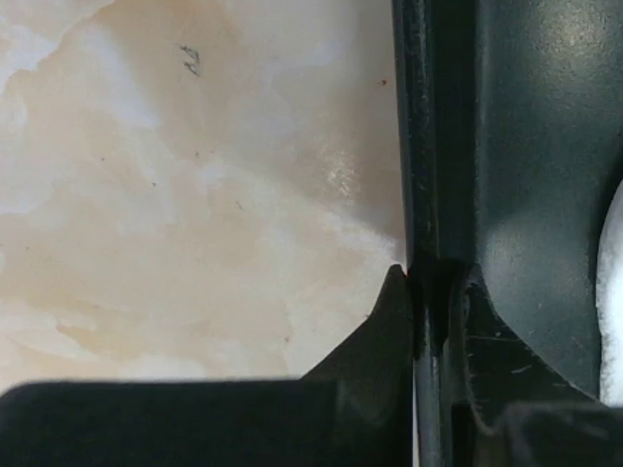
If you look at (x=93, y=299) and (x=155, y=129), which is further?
(x=93, y=299)

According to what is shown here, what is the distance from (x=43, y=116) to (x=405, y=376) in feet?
0.356

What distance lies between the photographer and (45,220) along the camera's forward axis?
0.171 meters

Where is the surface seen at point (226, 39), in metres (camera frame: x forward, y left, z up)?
(0.135, 0.018, 0.041)

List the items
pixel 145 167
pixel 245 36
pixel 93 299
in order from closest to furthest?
1. pixel 245 36
2. pixel 145 167
3. pixel 93 299

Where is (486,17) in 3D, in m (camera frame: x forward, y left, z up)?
(0.119, -0.035, 0.044)

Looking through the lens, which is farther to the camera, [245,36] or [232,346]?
[232,346]

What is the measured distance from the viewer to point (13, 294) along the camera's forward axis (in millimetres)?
187

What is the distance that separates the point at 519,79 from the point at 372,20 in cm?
3.3

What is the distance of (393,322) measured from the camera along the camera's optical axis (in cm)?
11.1

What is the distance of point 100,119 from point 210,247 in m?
0.040

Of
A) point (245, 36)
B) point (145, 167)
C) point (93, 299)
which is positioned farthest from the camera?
point (93, 299)

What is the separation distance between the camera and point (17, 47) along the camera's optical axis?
0.146 meters

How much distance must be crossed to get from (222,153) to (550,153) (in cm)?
7.6

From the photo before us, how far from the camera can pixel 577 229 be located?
140 mm

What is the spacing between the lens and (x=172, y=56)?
0.140 m

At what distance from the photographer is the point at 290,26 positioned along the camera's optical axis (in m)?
0.131

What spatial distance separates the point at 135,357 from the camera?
19.3 cm

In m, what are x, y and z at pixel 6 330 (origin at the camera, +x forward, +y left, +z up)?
(0.195, 0.084, -0.027)

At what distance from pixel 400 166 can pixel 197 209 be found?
0.052 metres

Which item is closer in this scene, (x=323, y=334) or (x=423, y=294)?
(x=423, y=294)

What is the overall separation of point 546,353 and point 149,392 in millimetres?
147

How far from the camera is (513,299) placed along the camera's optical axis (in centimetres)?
15.5
